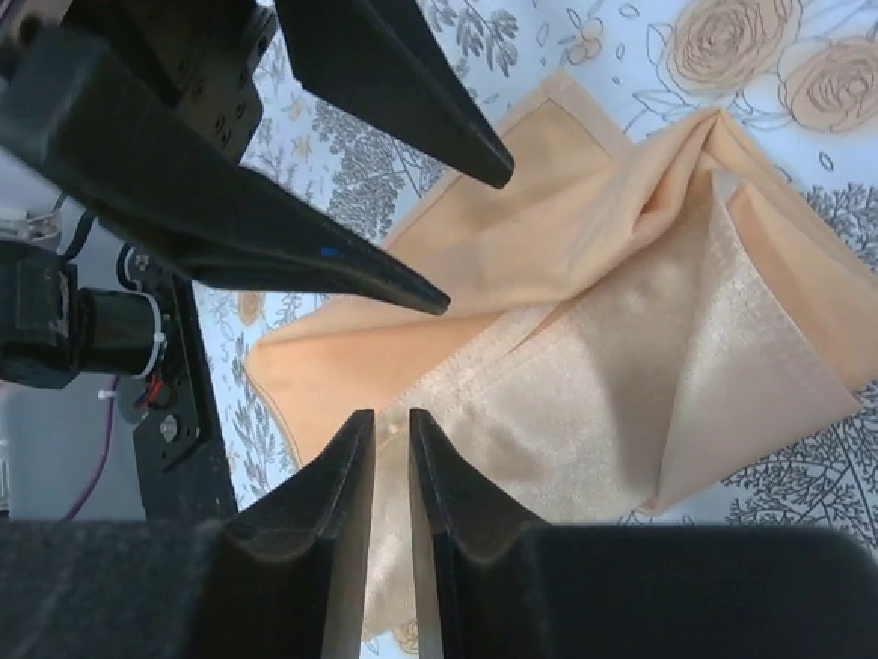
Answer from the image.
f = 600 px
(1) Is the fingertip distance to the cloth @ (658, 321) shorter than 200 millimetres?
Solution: yes
